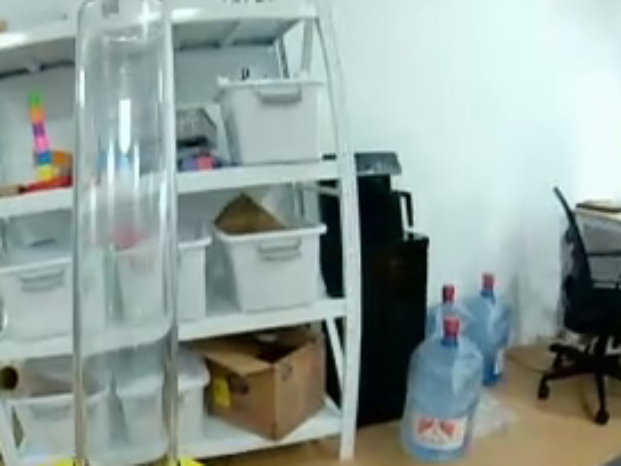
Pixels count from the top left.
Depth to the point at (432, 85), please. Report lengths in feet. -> 6.7 feet
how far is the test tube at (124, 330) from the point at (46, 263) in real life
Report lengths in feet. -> 4.1 feet
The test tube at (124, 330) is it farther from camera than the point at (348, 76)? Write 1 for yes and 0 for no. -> 0
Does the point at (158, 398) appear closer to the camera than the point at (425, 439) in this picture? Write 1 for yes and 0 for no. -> 1
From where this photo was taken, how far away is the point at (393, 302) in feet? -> 5.7 feet
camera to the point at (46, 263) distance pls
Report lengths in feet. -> 3.8 feet
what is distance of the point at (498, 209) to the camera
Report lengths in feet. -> 7.4 feet
